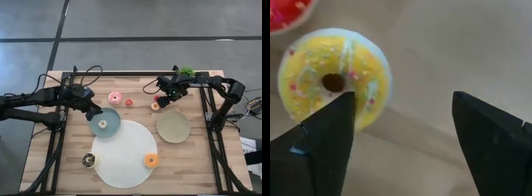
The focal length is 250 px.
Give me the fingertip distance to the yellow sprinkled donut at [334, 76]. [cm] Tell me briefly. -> Approximately 3.6 cm.
